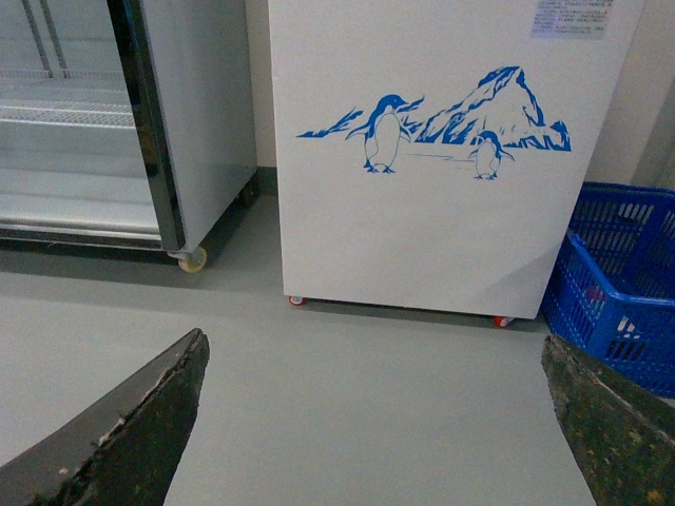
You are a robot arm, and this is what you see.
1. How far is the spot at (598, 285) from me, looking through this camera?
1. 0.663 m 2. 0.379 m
1
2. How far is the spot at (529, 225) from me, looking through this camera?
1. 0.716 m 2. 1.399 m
1
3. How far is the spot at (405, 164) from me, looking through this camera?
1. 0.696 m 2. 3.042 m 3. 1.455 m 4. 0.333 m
1
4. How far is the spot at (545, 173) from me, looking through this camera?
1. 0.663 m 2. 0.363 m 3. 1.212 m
1
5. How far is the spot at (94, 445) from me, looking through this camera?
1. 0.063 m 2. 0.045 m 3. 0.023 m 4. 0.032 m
1
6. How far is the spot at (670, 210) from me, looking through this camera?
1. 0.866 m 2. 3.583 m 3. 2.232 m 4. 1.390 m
1
